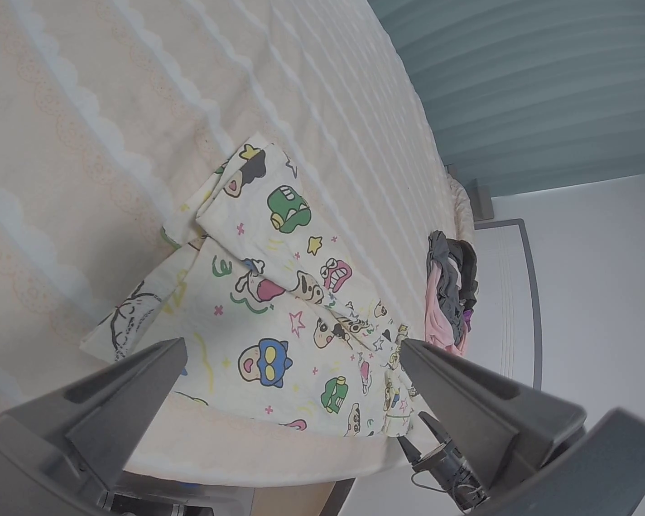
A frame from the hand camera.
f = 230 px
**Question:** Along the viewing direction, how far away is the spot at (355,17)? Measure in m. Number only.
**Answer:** 0.484

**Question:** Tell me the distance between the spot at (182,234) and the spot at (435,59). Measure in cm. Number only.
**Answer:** 159.7

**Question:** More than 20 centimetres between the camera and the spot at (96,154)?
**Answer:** No.

